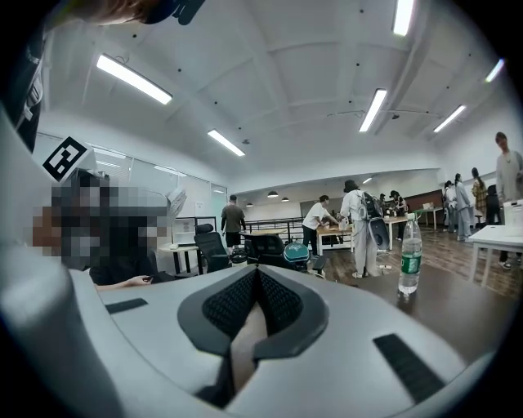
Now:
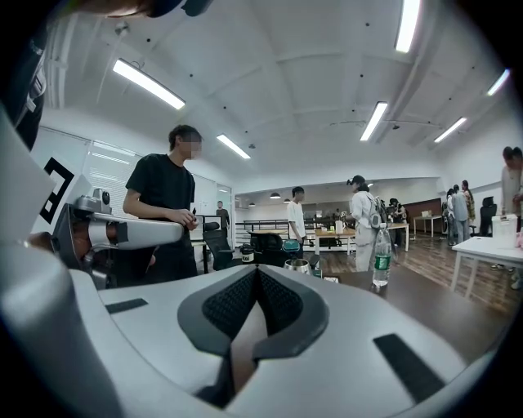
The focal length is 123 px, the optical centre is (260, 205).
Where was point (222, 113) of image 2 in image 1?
[213, 108]
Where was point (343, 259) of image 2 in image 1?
[347, 257]
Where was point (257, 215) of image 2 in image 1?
[255, 216]
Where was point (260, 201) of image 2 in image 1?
[257, 200]
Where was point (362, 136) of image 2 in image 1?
[361, 127]
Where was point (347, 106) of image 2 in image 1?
[344, 97]
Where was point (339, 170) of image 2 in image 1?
[338, 164]
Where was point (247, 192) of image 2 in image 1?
[243, 191]
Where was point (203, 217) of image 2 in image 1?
[196, 219]
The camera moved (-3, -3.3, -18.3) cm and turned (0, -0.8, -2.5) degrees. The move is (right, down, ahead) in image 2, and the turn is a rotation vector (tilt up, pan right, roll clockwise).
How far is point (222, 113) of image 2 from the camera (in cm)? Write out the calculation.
Same point in image 1: (213, 108)
Lens distortion: too large to triangulate
Estimated depth ≈ 256.0 cm
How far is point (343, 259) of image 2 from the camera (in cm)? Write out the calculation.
Same point in image 1: (347, 257)
Lens distortion: too large to triangulate
Estimated depth ≈ 258.1 cm
